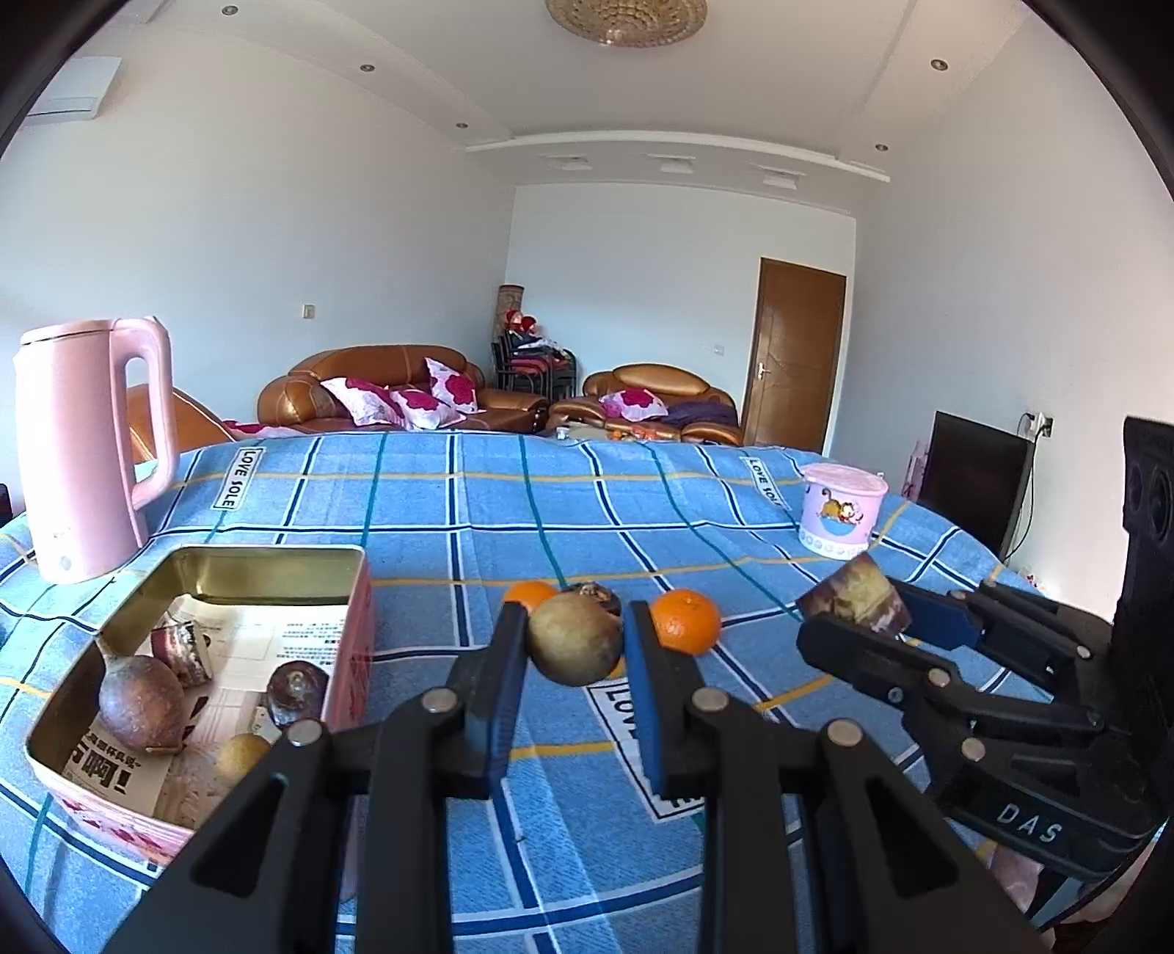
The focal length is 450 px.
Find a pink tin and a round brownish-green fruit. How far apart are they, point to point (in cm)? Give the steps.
Pink tin: pixel (841, 501), depth ~ 40.1 cm
Round brownish-green fruit: pixel (572, 637), depth ~ 10.6 cm
Gap across the image ~ 27.7 cm
Depth gap = 40.1 - 10.6 = 29.5 cm
Total distance = sqrt(gap across the image**2 + depth gap**2) = sqrt(27.7**2 + 29.5**2) = 40.5 cm
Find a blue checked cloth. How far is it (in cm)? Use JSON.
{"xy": [577, 859], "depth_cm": 12.8}
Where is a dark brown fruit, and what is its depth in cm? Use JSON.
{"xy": [295, 693], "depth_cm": 16.0}
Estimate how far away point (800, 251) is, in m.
3.461
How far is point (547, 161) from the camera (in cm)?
335.7
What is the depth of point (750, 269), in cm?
366.2
